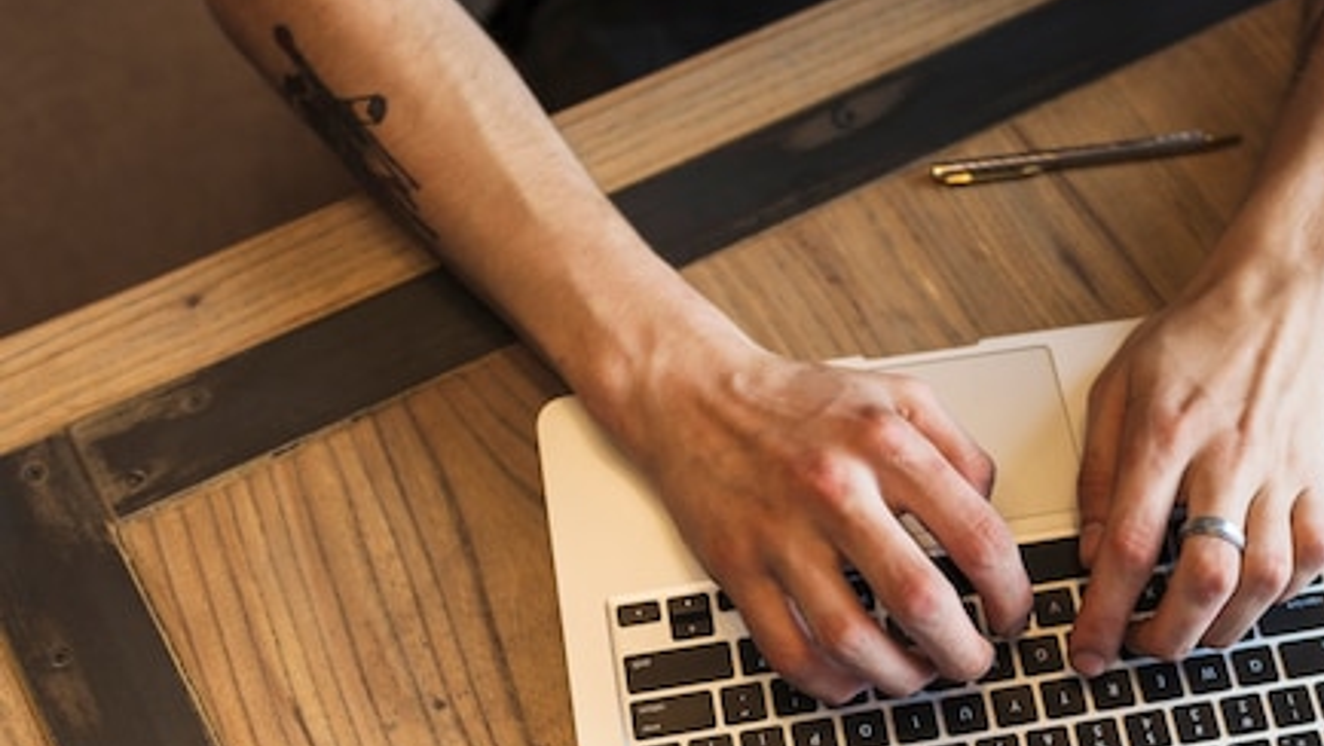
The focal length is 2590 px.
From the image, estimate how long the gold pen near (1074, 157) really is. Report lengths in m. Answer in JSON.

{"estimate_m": 0.119}

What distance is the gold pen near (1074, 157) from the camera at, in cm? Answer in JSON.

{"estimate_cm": 101.5}

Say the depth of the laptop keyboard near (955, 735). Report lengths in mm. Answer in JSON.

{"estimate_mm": 896}

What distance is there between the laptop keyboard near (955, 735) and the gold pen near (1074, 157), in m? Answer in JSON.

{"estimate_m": 0.255}

